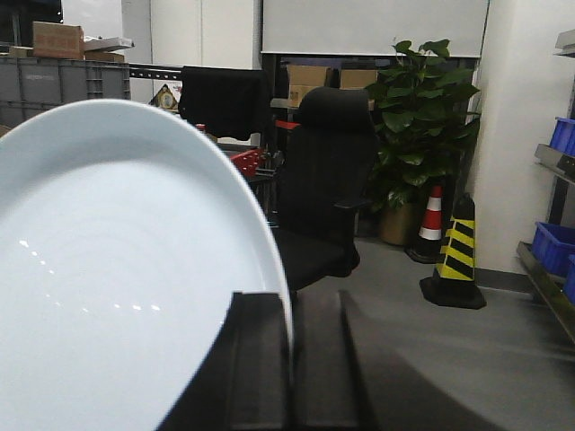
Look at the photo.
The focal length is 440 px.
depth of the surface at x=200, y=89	2.28 m
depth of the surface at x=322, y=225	2.01 m
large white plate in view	true
